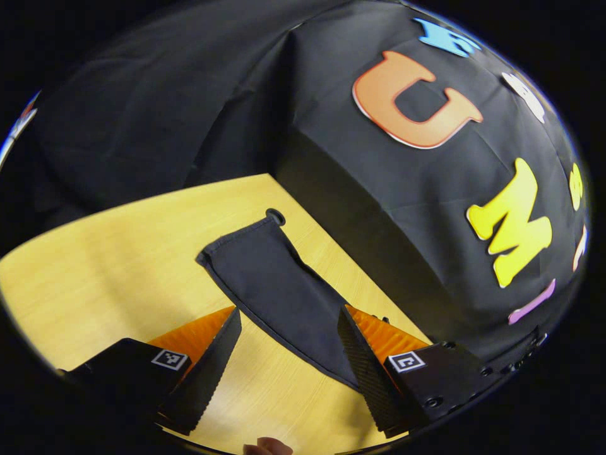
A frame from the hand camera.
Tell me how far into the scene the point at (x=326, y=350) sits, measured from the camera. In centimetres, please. approx. 31cm
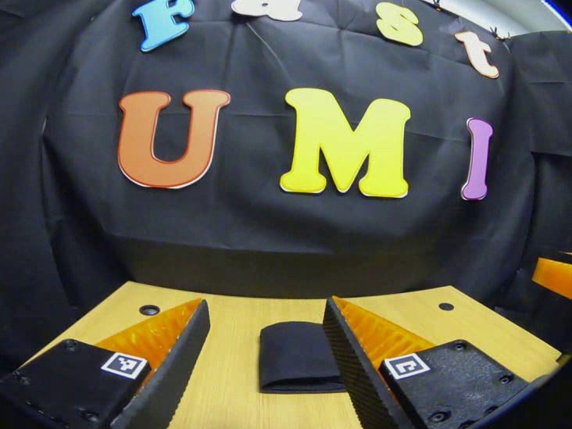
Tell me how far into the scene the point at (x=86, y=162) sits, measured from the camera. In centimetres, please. approx. 51cm
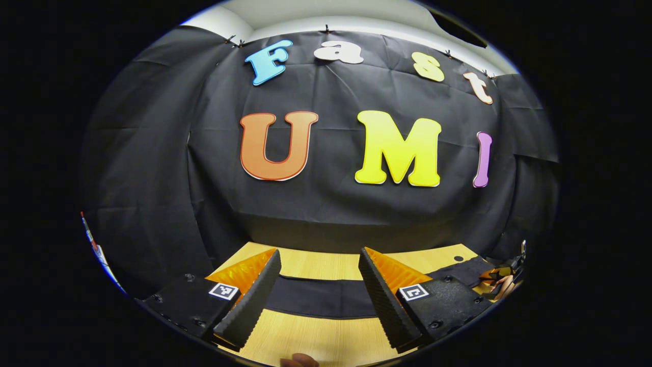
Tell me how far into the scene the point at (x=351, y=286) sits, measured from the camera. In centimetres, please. approx. 43cm
